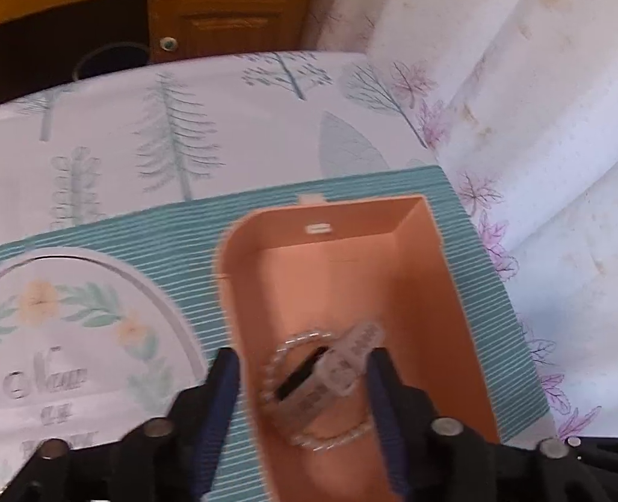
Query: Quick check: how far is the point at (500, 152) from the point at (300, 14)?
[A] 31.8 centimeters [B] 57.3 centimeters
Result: [B] 57.3 centimeters
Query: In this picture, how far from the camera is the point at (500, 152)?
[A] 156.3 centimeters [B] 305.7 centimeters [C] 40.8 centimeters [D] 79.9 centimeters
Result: [C] 40.8 centimeters
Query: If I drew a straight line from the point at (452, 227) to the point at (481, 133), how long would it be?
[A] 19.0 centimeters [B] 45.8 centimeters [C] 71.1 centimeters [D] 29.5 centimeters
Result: [A] 19.0 centimeters
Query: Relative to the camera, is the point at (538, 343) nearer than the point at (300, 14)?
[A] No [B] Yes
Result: [B] Yes
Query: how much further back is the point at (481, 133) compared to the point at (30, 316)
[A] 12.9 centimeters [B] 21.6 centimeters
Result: [B] 21.6 centimeters
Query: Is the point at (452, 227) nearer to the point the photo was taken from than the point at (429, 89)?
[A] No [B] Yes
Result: [B] Yes
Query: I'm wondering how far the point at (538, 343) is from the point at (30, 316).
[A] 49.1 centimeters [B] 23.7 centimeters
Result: [A] 49.1 centimeters
